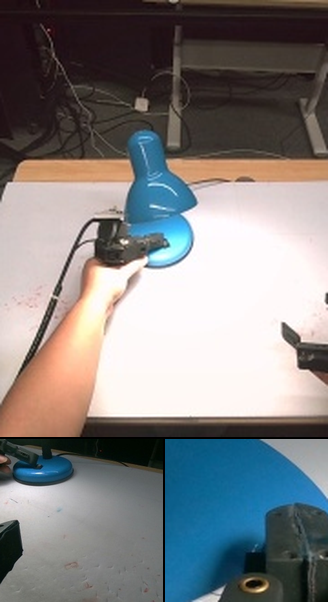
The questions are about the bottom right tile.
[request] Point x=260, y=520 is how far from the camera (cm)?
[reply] 12.6
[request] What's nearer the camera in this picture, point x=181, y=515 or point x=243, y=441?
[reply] point x=181, y=515
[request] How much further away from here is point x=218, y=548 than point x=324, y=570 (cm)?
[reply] 3.2
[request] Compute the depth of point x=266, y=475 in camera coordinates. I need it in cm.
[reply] 14.6
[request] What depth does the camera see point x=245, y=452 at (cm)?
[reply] 15.1
